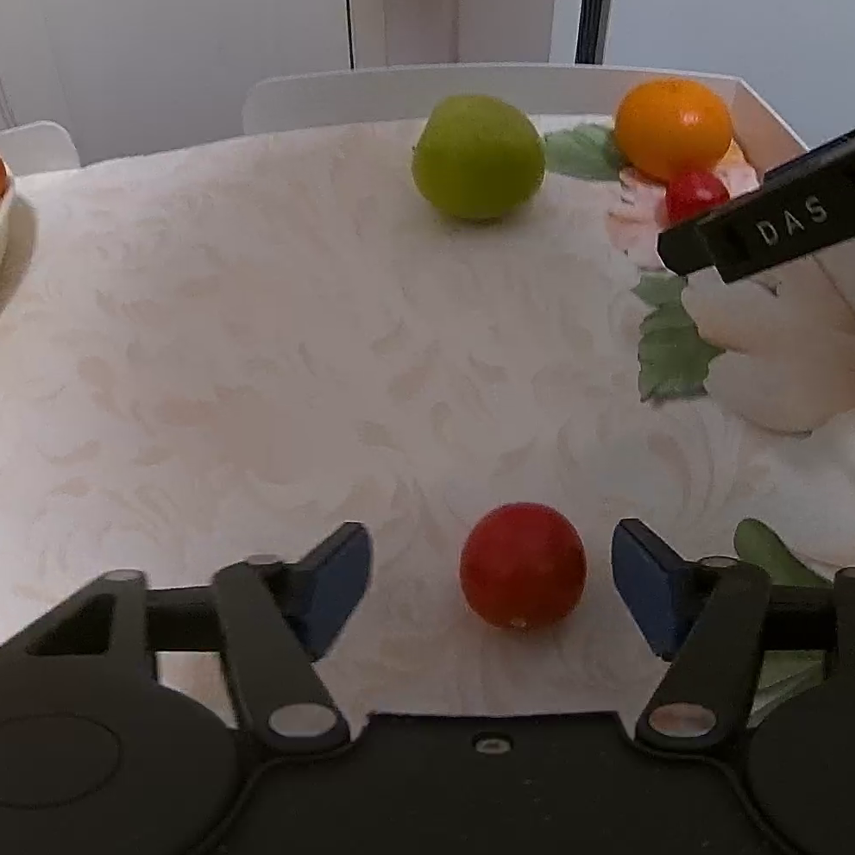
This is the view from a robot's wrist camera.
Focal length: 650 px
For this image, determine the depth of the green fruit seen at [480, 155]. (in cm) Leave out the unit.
23.9

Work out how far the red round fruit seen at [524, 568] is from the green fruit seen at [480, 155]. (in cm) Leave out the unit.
16.4

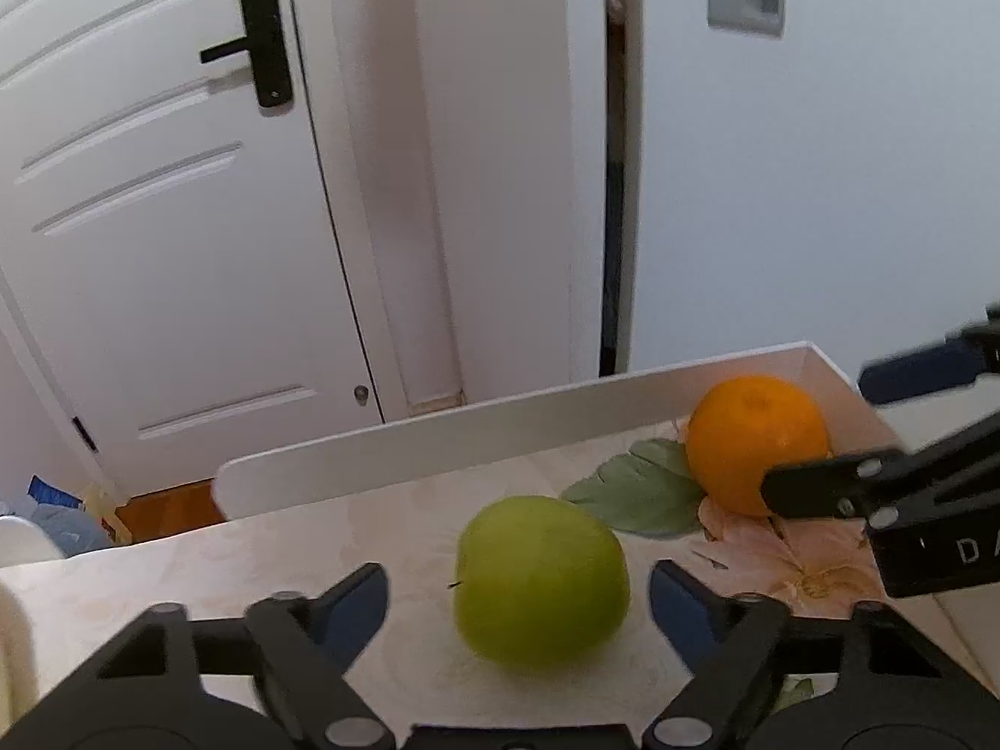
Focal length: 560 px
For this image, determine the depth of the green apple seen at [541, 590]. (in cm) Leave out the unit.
14.7

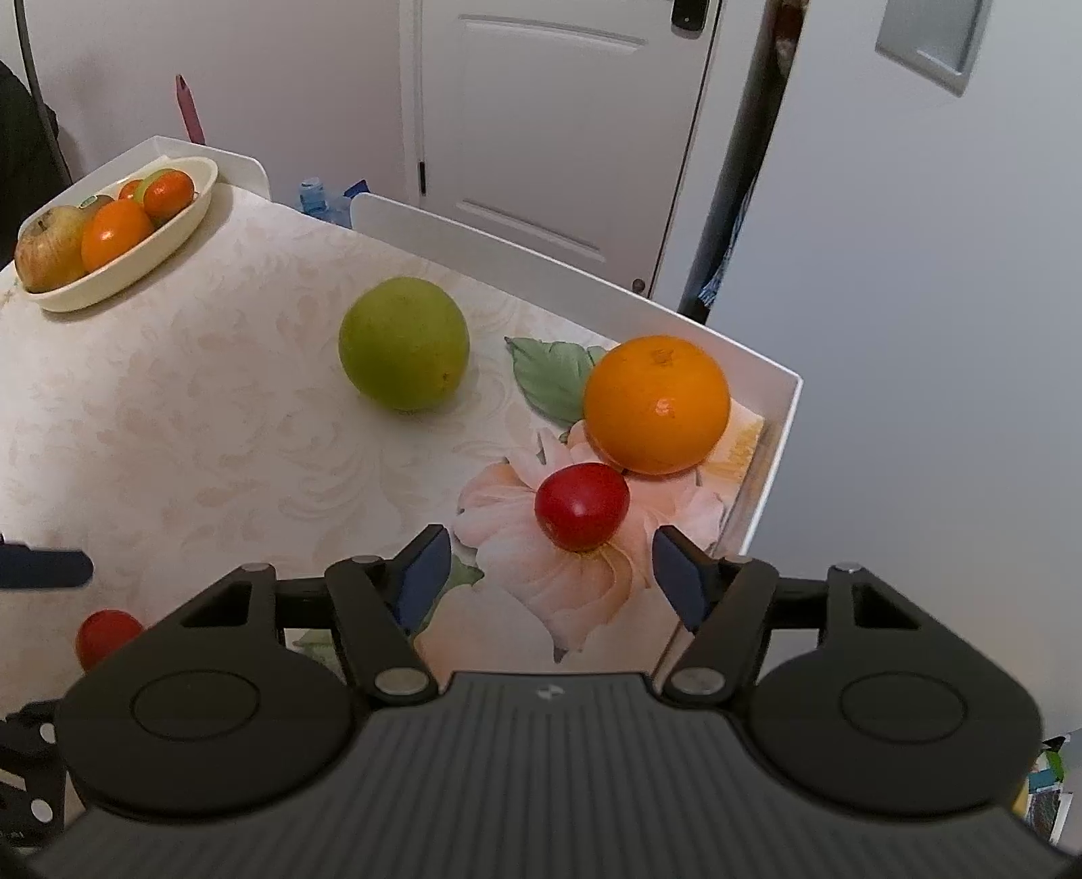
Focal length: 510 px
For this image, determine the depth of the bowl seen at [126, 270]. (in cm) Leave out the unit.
23.3

